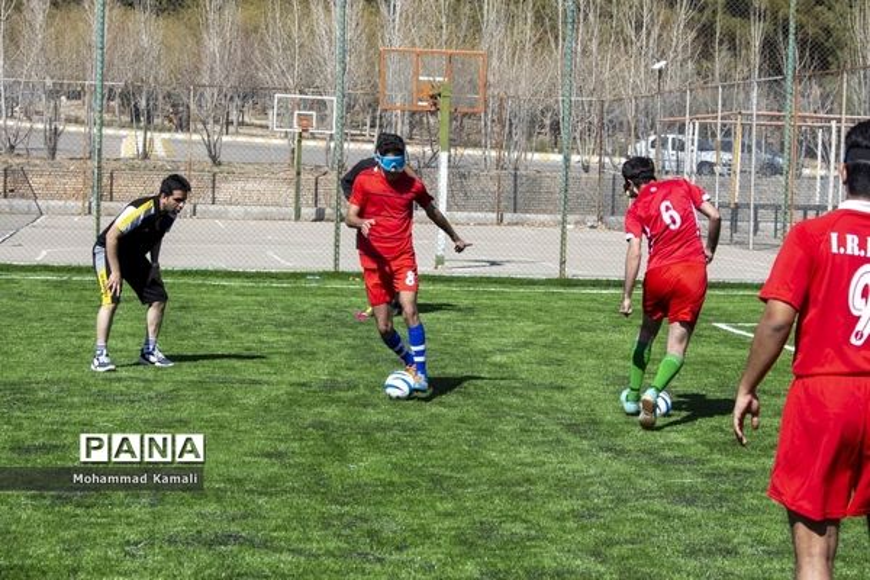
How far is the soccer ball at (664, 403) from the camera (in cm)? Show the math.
Opposite edges: (664, 390), (663, 416)
Actual size ≈ 18.4 cm
Size in the image = √((664 − 663)² + (416 − 390)²) = 26 px
Focal length ≈ 1660 px
Distance from the camera = focal length × actual size / size in the image = 1660 × 18.4 / 26 = 1174.8 cm
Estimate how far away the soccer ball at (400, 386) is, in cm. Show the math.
Opposite edges: (383, 384), (413, 384)
Actual size ≈ 21.8 cm
Size in the image = 413 − 383 = 30 px
Distance from the camera = focal length × actual size / size in the image = 1660 × 21.8 / 30 = 1206.3 cm
